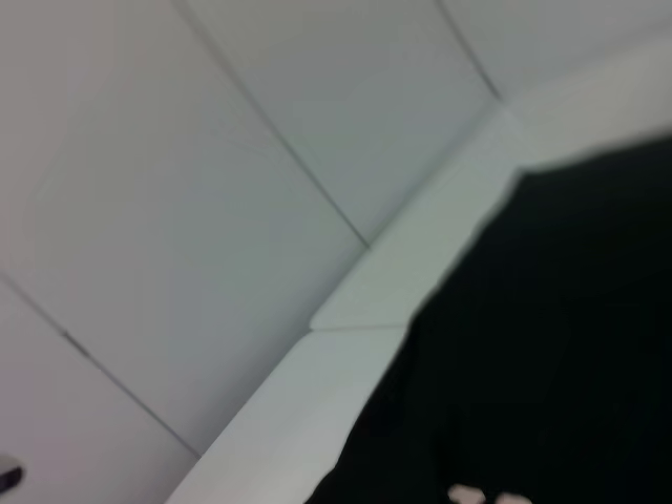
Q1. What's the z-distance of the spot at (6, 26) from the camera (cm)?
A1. 75.8 centimetres

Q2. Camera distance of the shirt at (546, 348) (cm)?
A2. 50.8 centimetres

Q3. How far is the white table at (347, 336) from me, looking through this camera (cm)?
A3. 78.4 centimetres

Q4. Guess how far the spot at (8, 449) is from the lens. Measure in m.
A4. 0.751 metres

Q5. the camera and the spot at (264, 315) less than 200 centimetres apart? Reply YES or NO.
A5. YES

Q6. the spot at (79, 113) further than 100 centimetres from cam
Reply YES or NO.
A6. NO

